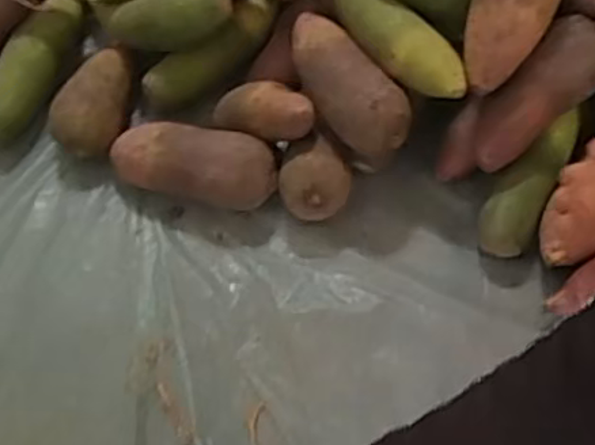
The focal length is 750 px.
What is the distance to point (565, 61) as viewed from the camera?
0.659m

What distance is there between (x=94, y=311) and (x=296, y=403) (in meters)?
0.201

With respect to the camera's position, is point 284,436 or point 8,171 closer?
point 284,436

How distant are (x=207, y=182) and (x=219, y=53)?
0.489 feet

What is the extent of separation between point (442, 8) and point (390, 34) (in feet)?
0.180

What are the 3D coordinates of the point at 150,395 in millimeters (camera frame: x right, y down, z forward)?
(-126, 148, 646)

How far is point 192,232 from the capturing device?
73.0 centimetres

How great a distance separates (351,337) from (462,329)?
0.101 m

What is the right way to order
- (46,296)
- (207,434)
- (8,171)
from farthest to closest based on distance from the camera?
(8,171) > (46,296) > (207,434)

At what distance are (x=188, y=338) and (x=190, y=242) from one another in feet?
0.329

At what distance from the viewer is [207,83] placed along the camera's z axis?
0.779 metres

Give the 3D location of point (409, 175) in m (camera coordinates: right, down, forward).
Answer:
(0.114, -0.048, 0.764)

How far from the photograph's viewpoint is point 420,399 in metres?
0.640

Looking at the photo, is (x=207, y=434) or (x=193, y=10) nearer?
(x=207, y=434)

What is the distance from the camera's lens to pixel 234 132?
2.342 feet

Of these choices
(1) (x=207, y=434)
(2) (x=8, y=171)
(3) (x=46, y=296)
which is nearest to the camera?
(1) (x=207, y=434)

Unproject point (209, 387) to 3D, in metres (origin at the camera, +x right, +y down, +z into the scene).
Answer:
(-0.075, 0.141, 0.646)

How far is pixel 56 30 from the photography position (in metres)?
0.803

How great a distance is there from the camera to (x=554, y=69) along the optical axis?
0.660 m

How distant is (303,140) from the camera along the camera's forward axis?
2.341 feet

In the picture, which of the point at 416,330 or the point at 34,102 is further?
the point at 34,102

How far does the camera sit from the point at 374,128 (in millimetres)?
665

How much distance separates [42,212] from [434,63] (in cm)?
39.7
